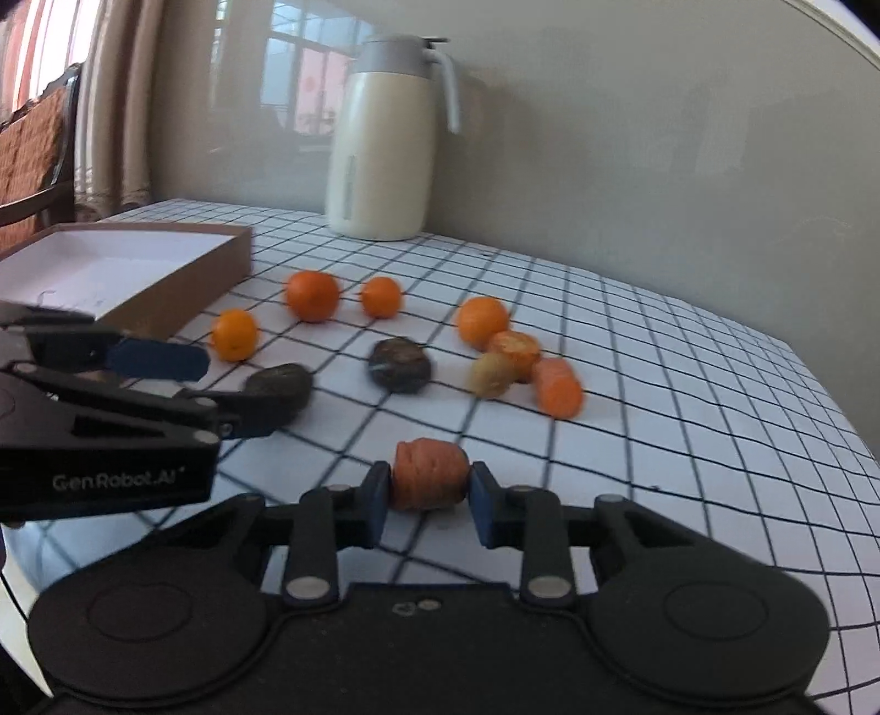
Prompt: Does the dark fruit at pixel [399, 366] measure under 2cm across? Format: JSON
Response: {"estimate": false}

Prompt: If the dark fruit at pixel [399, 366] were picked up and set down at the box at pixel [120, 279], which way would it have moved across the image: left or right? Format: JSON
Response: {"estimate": "left"}

